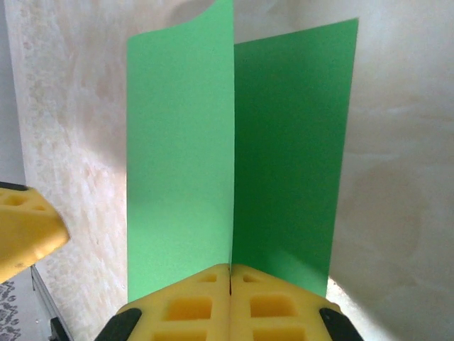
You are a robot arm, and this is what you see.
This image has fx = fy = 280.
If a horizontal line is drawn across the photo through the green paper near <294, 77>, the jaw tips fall below it.
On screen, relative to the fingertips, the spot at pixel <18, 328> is lower.
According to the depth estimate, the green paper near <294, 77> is 9.5 centimeters from the camera.
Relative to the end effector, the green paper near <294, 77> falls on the right.
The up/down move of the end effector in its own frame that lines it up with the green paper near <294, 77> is 6.1 centimeters up.
